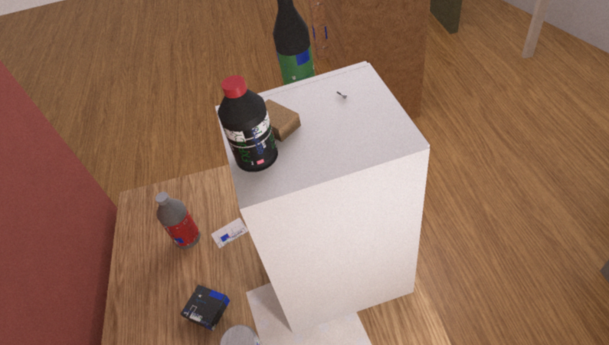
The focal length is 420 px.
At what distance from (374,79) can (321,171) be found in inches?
8.49

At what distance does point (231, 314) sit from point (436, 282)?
1193 mm

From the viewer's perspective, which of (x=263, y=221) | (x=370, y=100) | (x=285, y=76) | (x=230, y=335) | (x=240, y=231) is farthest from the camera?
(x=240, y=231)

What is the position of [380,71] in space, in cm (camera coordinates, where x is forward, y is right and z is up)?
(225.3, 40.4, 53.7)

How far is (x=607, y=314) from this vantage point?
1.681 metres

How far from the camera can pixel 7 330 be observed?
28.91 inches

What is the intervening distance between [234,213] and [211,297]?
0.833 ft

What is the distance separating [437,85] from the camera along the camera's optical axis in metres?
2.733

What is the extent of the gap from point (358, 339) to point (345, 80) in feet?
1.721

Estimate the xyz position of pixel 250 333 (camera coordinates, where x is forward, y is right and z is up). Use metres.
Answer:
(0.799, -0.103, -0.305)

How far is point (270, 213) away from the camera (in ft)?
1.934

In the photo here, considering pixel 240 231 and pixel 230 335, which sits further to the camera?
pixel 240 231

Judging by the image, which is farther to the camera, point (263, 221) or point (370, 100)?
point (370, 100)

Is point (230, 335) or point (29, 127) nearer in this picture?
point (230, 335)

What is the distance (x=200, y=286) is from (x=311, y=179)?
52.6 centimetres

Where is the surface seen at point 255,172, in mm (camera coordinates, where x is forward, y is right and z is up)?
(606, -71, 0)

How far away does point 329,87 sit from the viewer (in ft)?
2.337

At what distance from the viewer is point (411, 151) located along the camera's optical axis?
0.590 metres

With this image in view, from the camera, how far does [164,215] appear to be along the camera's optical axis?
3.234 ft

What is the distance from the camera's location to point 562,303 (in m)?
1.731

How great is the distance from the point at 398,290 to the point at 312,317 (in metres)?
0.191

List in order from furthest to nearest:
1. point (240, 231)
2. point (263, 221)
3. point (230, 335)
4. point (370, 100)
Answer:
point (240, 231) > point (230, 335) > point (370, 100) > point (263, 221)

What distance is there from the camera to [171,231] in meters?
1.022
